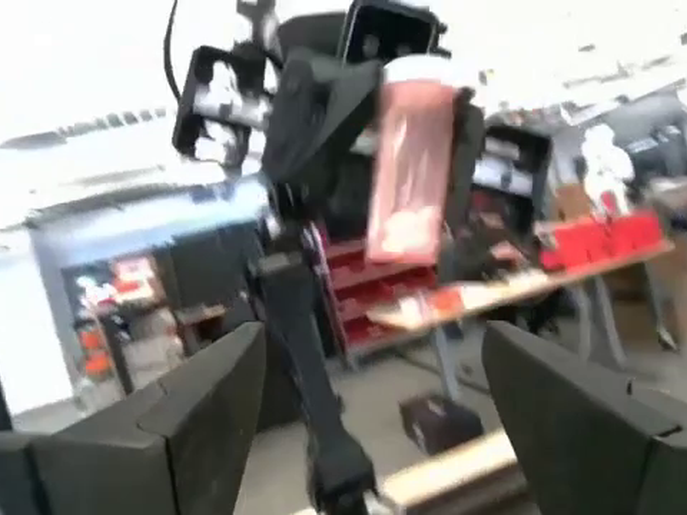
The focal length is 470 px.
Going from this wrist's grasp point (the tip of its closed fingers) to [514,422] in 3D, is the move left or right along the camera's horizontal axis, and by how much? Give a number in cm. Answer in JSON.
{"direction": "right", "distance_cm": 2.7}

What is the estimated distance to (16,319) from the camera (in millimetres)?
4139

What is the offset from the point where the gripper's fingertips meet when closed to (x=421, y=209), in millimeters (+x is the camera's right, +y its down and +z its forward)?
(18, -35, 42)

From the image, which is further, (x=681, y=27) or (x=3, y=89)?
(x=681, y=27)

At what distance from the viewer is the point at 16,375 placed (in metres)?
4.09

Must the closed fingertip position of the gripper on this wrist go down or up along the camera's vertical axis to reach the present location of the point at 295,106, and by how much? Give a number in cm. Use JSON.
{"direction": "up", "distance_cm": 9.0}

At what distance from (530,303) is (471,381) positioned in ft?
2.33

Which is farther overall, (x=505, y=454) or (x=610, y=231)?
(x=610, y=231)

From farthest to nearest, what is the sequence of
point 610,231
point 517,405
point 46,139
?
point 46,139
point 610,231
point 517,405

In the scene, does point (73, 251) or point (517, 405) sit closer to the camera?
point (517, 405)

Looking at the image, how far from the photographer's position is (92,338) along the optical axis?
2353mm

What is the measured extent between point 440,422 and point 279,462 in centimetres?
118.5

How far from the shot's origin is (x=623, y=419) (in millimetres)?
63

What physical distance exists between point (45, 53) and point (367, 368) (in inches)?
149.78

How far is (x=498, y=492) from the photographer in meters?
0.66

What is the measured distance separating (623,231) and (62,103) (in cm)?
436.6

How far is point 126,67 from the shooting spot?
3.84m

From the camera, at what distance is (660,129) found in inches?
168.01

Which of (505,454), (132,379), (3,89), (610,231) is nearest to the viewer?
(505,454)

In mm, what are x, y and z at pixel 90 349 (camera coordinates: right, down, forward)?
(-1322, 482, 2357)

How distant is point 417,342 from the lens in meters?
4.80

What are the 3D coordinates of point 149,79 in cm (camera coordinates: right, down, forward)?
(-171.6, -157.4, 401.2)

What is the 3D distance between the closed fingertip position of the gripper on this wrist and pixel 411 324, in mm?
2445

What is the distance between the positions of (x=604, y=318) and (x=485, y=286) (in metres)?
0.93

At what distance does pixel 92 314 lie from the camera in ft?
7.67

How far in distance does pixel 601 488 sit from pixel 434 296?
2617 millimetres

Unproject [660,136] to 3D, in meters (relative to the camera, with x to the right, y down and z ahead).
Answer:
(2.874, -1.099, 4.261)
